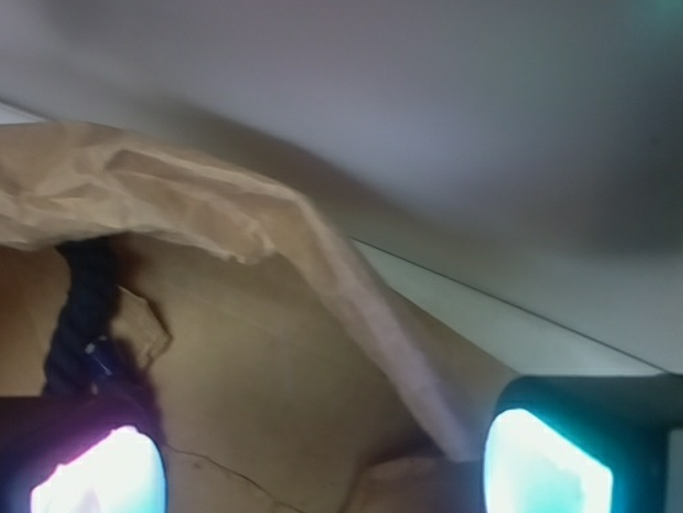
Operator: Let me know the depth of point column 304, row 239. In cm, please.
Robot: 8.7
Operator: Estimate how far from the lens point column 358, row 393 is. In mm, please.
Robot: 178
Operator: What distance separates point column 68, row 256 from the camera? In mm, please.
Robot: 151
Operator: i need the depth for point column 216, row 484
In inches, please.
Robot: 6.9
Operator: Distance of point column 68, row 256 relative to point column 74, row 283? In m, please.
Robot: 0.012
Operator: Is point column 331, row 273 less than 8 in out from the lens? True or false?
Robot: true
